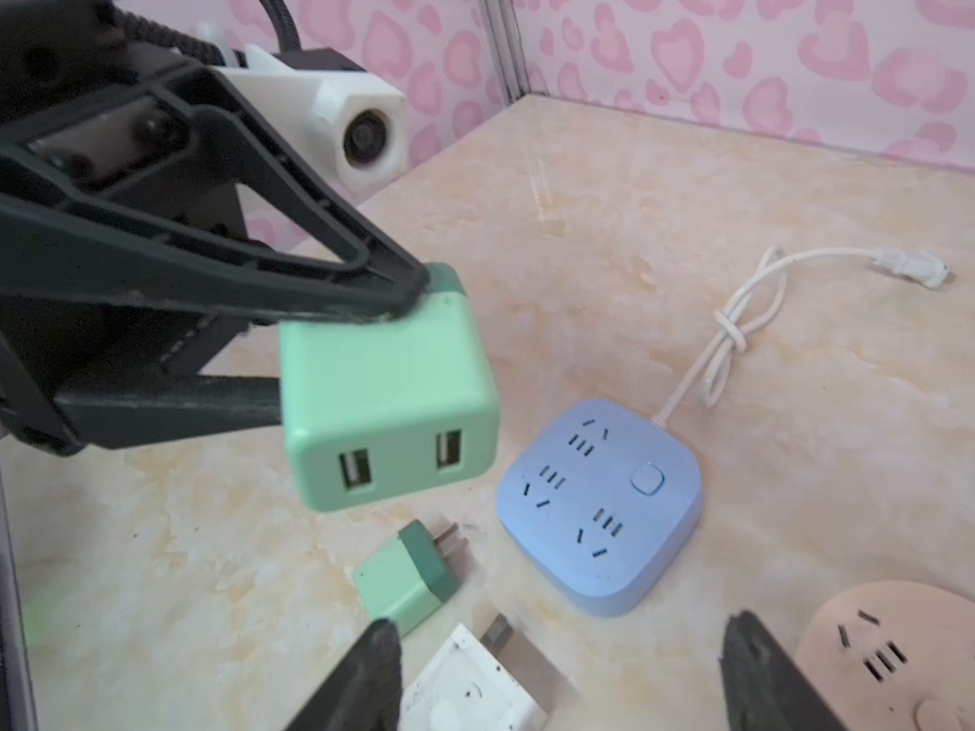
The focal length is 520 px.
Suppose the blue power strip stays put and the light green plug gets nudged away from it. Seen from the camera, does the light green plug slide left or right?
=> Left
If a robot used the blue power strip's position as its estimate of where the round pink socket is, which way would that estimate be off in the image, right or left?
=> Left
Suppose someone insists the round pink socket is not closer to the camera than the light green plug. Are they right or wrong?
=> Right
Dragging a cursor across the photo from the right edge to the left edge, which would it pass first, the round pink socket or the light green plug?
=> The round pink socket
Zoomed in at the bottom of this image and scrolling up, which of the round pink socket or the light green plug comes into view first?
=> The round pink socket
